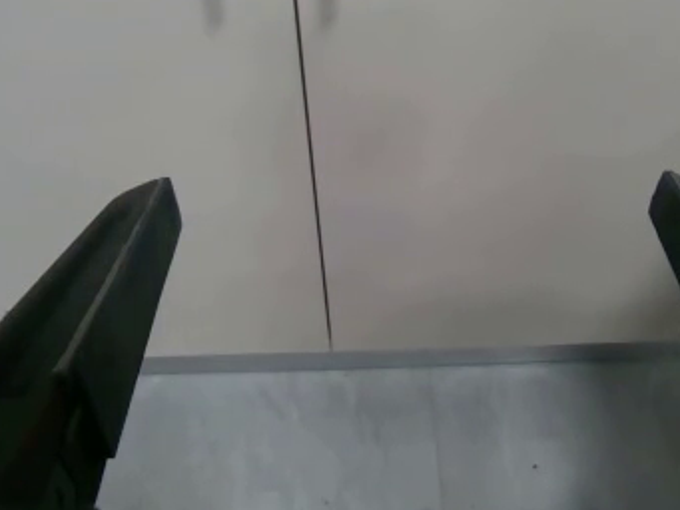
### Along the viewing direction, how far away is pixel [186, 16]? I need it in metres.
It's about 0.475 m away.

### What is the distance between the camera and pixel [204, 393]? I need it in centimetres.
The camera is 88.1 cm from pixel [204, 393].

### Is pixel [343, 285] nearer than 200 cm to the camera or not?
Yes.

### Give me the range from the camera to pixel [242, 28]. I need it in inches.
Maybe 19.0 in.

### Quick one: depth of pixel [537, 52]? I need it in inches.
About 19.4 in from the camera.

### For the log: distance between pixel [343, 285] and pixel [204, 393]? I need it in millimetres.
It comes to 304 mm.

